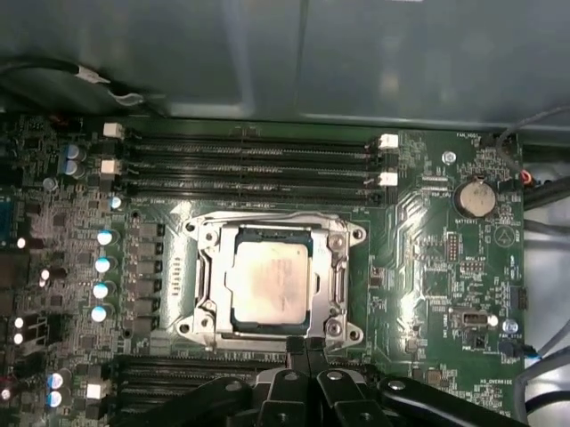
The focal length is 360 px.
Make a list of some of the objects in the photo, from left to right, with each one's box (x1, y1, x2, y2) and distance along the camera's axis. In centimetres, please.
green computer motherboard: [0, 117, 525, 426], 19.9 cm
black cable: [0, 58, 165, 117], 18.1 cm
silver cylindrical capacitor: [13, 313, 39, 329], 18.4 cm
silver cylindrical capacitor: [40, 267, 68, 281], 18.9 cm
silver cylindrical capacitor: [47, 368, 72, 390], 18.4 cm
silver cylindrical capacitor: [63, 160, 86, 179], 19.2 cm
silver cylindrical capacitor: [66, 144, 87, 162], 19.3 cm
silver cylindrical capacitor: [91, 304, 114, 323], 18.6 cm
silver cylindrical capacitor: [93, 281, 116, 300], 18.7 cm
silver cylindrical capacitor: [94, 256, 118, 274], 18.8 cm
silver cylindrical capacitor: [96, 230, 120, 246], 18.9 cm
black memory slot: [127, 183, 386, 206], 20.0 cm
black memory slot: [128, 149, 379, 168], 20.1 cm
black memory slot: [133, 134, 378, 152], 20.0 cm
silver computer processor: [176, 212, 366, 351], 18.9 cm
black cable: [495, 105, 570, 173], 18.9 cm
black cable: [513, 346, 570, 423], 16.2 cm
black cable: [523, 176, 570, 211], 21.1 cm
black cable: [524, 220, 570, 237], 21.2 cm
black cable: [525, 391, 570, 415], 19.8 cm

